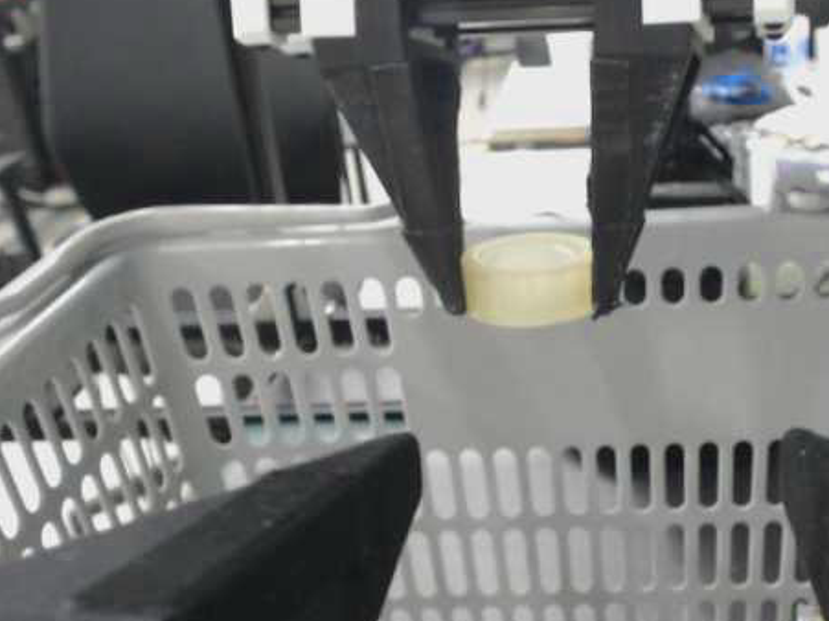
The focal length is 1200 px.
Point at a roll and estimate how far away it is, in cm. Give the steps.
Pixel: (528, 278)
Opposite edges: (465, 279), (589, 279)
Size in the image = 589 − 465 = 124 px
Real size ≈ 2.9 cm
Depth = focal length × real size ÷ size in the image = 1200 × 2.9 ÷ 124 = 28.1 cm
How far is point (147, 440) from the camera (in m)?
0.378
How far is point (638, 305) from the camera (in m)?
0.372
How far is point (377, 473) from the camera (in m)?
0.136
